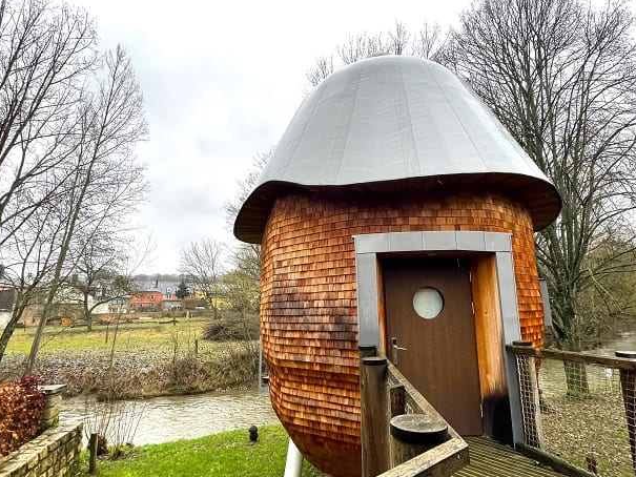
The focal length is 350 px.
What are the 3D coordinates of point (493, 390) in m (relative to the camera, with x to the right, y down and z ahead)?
(1.73, 1.50, 3.32)

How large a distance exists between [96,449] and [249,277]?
9.52 meters

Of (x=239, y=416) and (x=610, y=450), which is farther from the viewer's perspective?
(x=239, y=416)

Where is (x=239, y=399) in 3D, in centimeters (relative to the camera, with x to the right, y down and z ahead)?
(-278, 576, 1227)

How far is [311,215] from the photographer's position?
372 cm

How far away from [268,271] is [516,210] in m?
2.95

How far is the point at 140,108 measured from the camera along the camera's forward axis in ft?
42.4

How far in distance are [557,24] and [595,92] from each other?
199cm

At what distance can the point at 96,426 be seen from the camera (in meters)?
8.26

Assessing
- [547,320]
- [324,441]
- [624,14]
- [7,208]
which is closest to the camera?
[324,441]

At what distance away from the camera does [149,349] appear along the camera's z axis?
53.4 feet

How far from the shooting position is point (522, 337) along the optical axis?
345cm

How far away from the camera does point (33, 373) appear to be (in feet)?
39.1

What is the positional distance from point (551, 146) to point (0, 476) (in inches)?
500

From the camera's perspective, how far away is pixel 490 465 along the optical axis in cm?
279

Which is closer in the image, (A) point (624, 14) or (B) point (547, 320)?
(B) point (547, 320)

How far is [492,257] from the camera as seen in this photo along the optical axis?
3531 mm

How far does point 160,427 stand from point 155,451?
2223 millimetres

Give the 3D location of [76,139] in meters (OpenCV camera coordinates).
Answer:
(-7.56, -3.07, 11.50)

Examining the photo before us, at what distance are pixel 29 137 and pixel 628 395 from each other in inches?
548

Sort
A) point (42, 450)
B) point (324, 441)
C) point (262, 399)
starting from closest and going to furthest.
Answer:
point (324, 441) < point (42, 450) < point (262, 399)

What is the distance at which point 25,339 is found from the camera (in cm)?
1680

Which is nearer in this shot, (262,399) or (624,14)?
(624,14)
